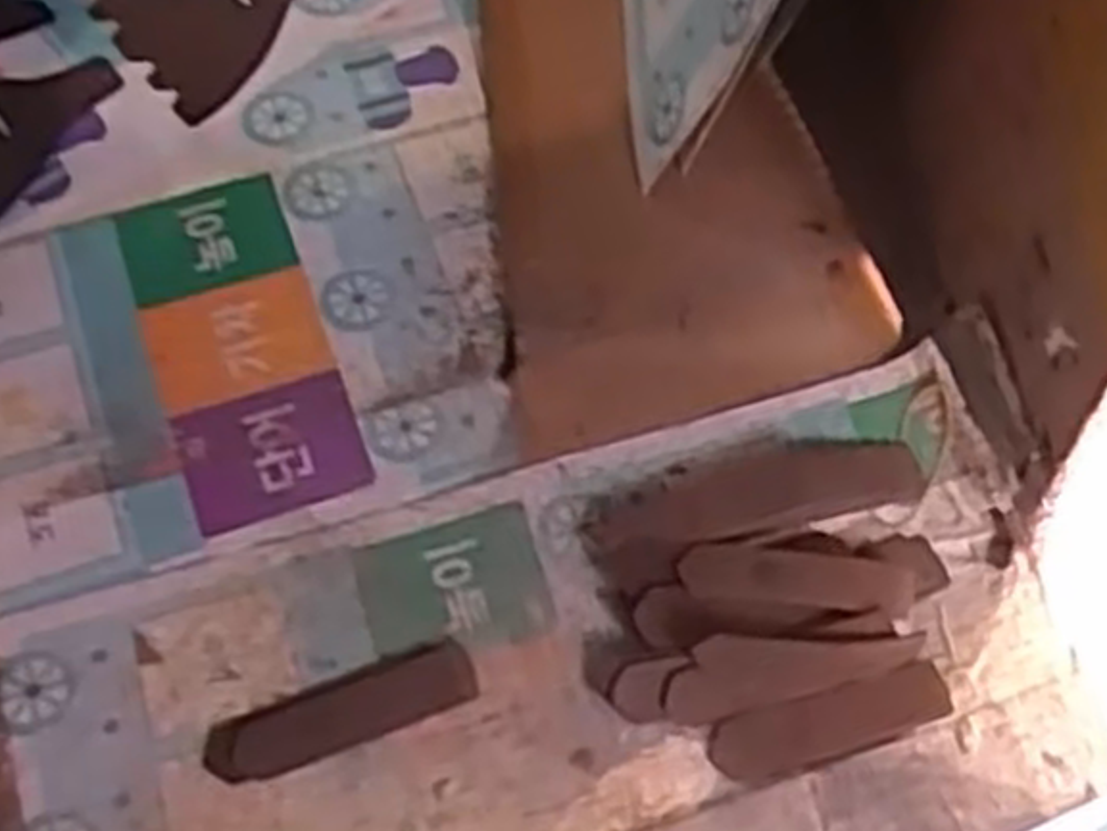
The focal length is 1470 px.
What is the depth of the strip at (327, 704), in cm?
65.7
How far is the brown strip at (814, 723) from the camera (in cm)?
66.9
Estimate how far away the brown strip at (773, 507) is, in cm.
71.4
